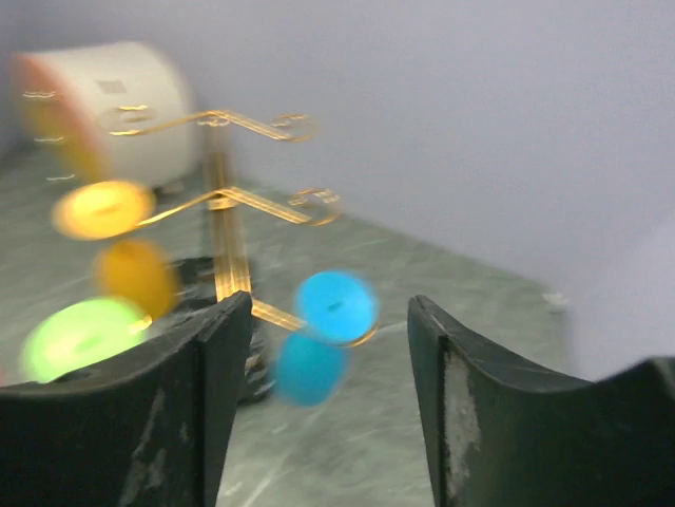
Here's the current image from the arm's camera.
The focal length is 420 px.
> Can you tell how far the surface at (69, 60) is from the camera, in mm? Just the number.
591
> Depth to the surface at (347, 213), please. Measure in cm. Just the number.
91.6
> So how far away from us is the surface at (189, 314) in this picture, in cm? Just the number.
64.2
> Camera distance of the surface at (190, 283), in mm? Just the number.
678
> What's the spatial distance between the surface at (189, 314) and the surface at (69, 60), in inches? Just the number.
16.0
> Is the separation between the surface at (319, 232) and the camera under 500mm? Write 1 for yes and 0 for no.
0
